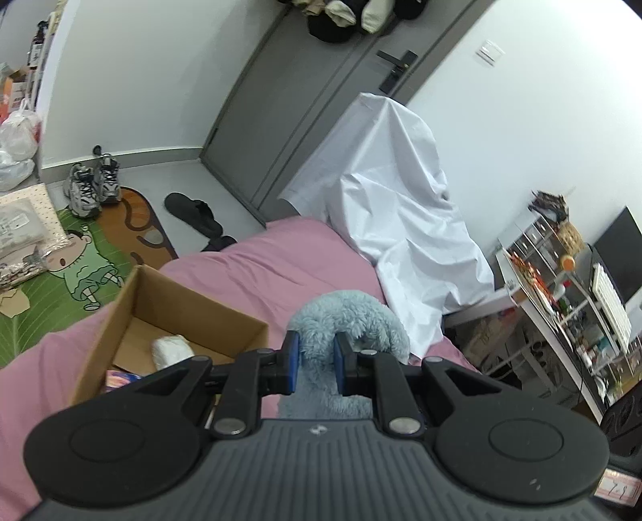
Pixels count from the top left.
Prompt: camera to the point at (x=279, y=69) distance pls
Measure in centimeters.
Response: 115.1 centimeters, roughly.

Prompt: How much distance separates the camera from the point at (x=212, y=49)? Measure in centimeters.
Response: Roughly 97.4 centimeters.

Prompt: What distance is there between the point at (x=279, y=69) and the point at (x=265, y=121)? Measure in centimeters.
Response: It's about 26.7 centimeters.

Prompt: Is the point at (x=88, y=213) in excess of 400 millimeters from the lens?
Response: Yes

